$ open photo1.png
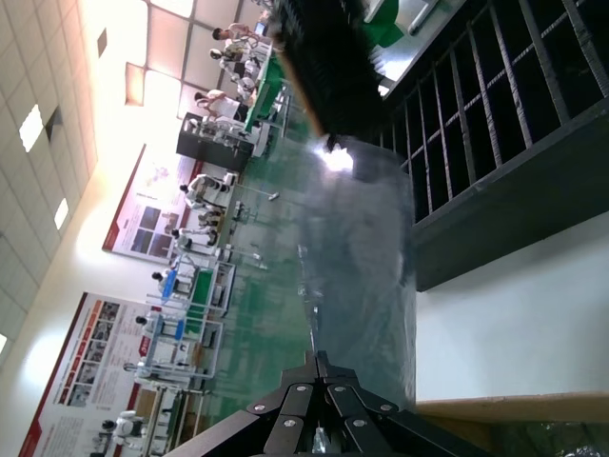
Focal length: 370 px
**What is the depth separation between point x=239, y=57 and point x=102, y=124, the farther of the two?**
6.7 ft

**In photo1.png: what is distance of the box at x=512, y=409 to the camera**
1.1 ft

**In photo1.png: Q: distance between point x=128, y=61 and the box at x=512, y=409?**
31.8 ft

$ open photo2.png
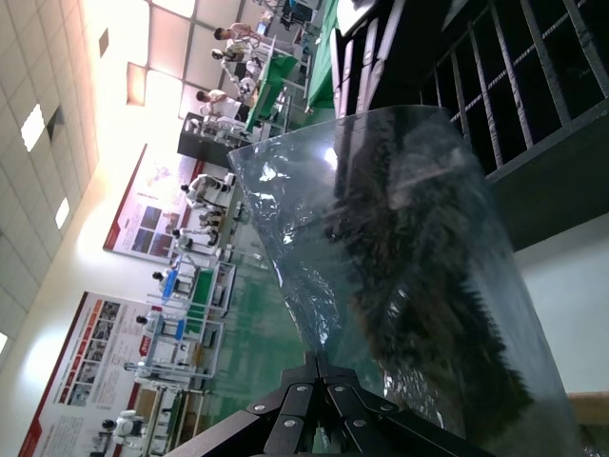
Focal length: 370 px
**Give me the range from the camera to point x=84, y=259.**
23.7 ft

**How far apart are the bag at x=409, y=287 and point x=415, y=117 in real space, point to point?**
0.3 ft

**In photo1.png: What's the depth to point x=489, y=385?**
1.6 ft

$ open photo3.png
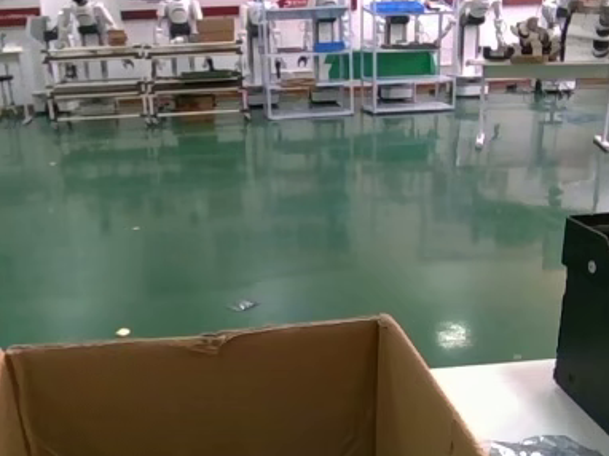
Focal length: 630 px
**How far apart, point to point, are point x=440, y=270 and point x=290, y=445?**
8.0 ft

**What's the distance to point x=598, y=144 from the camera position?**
15.9 ft

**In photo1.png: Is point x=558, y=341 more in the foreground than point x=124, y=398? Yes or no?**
Yes

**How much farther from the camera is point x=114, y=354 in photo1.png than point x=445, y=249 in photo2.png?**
22.4 ft

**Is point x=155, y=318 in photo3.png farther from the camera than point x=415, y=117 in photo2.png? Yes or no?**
Yes

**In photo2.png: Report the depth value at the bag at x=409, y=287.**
0.6 ft

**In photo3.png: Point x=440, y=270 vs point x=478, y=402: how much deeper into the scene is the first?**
7.2 ft

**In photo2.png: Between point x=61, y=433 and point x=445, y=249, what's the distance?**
26.1 ft

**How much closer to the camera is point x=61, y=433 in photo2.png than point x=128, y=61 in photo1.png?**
7.0 ft

